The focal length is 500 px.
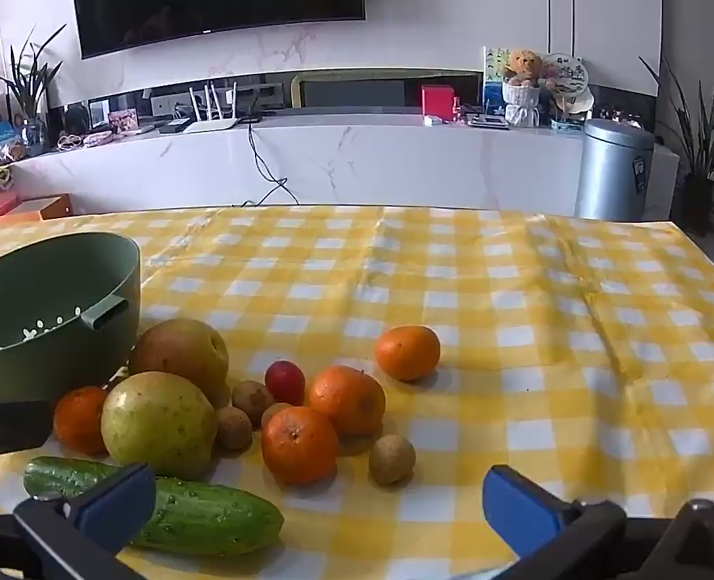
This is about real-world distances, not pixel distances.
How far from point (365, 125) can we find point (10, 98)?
1.773 m

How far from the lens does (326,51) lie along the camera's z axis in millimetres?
1851

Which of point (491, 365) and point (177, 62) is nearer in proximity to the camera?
point (491, 365)

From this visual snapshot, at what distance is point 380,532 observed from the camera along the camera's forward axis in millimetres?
245

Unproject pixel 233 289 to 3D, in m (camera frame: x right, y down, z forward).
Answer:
(-0.119, -0.001, 0.484)

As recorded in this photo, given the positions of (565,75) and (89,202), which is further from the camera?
(89,202)

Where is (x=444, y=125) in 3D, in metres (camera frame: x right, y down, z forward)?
(0.316, -0.594, 1.743)

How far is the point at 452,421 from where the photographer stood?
0.319 meters

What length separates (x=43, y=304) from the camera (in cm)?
42.1

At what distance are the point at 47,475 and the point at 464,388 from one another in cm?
27.7

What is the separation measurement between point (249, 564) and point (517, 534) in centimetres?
17.0

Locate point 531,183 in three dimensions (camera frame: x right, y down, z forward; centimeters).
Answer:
(63.8, -39.6, 175.9)

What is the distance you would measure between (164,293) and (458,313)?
0.931 feet

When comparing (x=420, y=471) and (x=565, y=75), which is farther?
(x=565, y=75)

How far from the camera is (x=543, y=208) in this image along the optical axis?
5.876ft

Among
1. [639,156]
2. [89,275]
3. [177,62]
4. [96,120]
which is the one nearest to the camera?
[89,275]

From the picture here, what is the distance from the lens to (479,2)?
1692 millimetres

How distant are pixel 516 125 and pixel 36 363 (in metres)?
1.822

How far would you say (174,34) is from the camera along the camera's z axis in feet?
5.807

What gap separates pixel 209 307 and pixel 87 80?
6.932 feet

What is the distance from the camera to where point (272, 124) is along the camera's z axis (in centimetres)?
182.0

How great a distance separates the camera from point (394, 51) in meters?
1.827

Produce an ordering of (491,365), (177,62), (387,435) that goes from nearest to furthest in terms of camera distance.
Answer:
(387,435) < (491,365) < (177,62)
